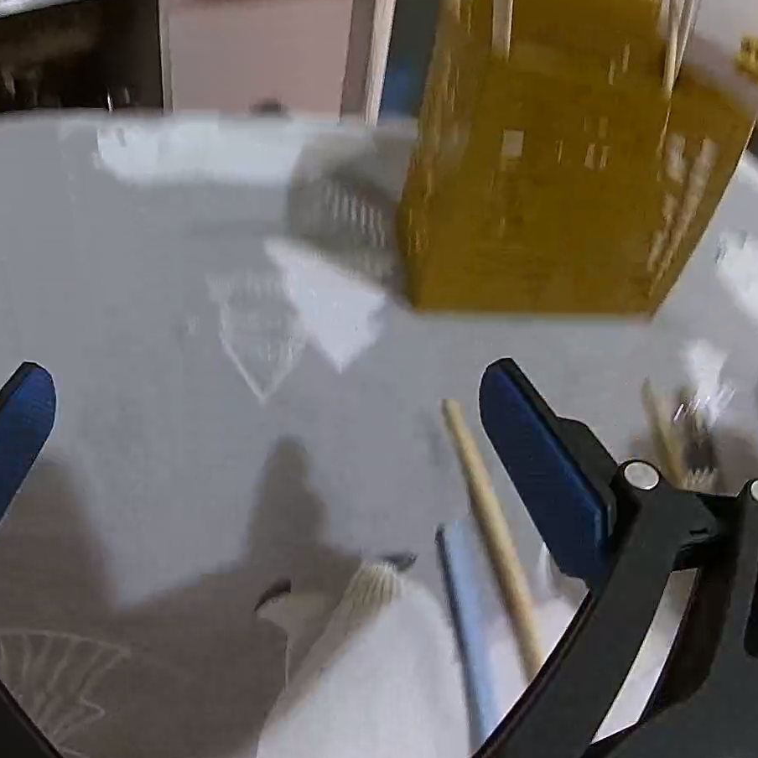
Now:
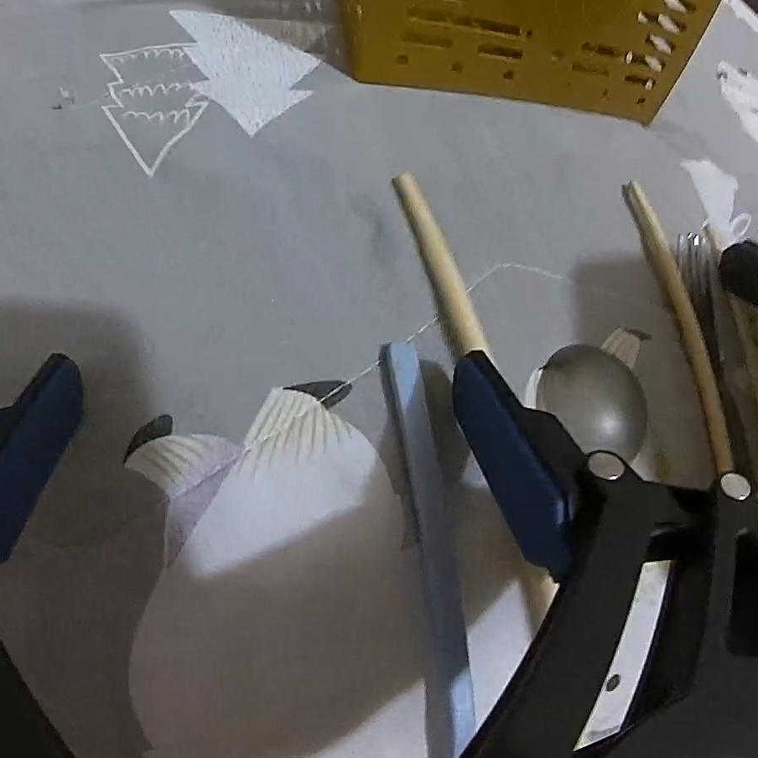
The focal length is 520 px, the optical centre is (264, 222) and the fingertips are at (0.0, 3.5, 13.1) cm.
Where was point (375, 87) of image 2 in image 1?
[431, 316]
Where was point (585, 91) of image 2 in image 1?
[598, 303]
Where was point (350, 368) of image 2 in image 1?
[415, 544]
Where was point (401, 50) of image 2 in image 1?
[453, 288]
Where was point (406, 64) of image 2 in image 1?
[455, 295]
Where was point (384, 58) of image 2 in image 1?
[439, 291]
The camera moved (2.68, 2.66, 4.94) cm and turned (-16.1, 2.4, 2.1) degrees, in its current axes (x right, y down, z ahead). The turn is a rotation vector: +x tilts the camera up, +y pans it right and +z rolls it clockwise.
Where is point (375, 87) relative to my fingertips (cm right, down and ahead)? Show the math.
In image 1: (431, 316)
Lens distortion: too large to triangulate
Depth ≈ 18.7 cm
Right of the camera ≈ 4.2 cm
Down from the camera ≈ -5.0 cm
Offset = (right, down, depth) - fingertips = (4.2, -5.0, 18.7) - (0.0, 3.5, 13.1) = (4.2, -8.5, 5.6) cm
Would the fingertips close on that exact spot? no
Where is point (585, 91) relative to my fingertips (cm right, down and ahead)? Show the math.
In image 1: (598, 303)
Lens distortion: too large to triangulate
Depth ≈ 18.4 cm
Right of the camera ≈ 13.6 cm
Down from the camera ≈ -5.5 cm
Offset = (right, down, depth) - fingertips = (13.6, -5.5, 18.4) - (0.0, 3.5, 13.1) = (13.6, -9.0, 5.3) cm
Would the fingertips close on that exact spot? no
